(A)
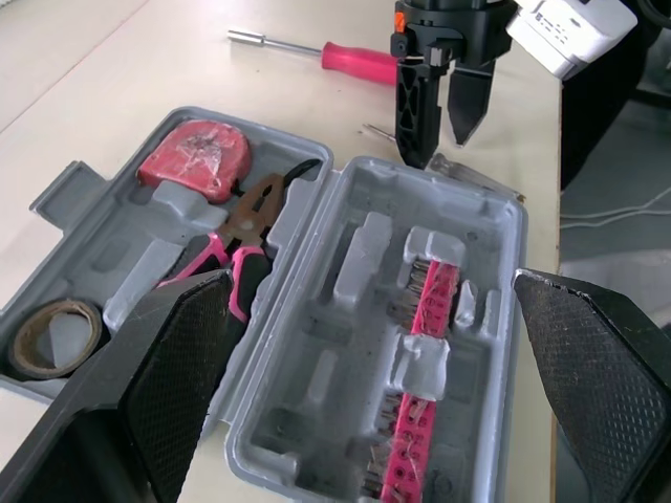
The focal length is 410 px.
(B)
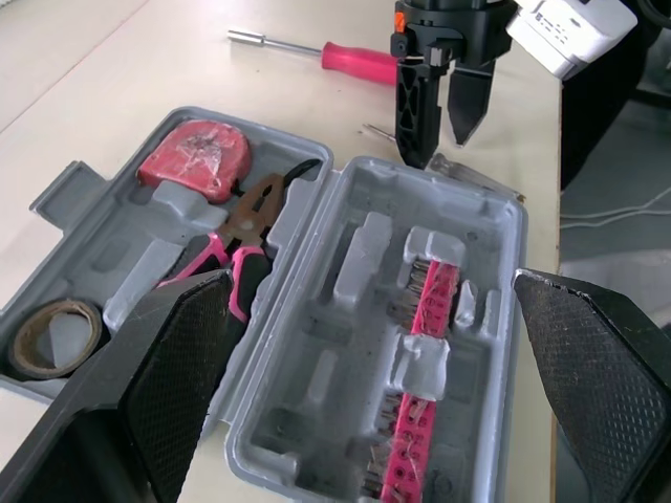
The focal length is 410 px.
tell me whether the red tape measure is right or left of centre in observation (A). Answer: Left
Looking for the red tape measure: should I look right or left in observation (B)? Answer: Left
